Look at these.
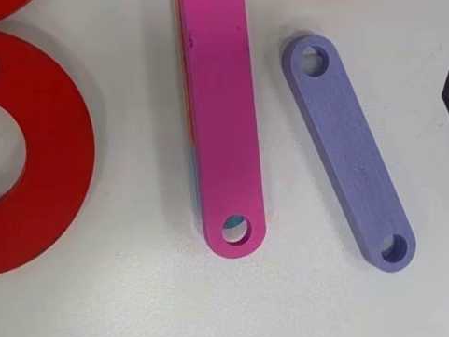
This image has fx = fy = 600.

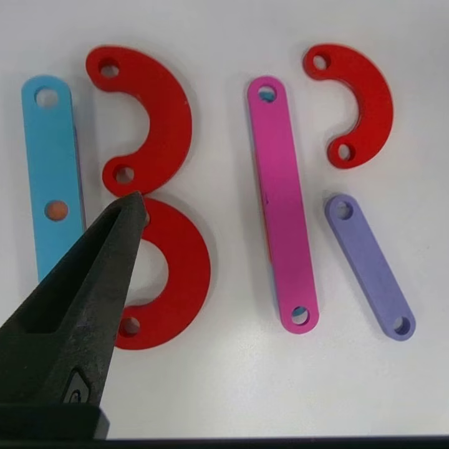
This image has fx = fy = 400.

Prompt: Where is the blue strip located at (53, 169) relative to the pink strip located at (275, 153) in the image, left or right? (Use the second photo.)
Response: left

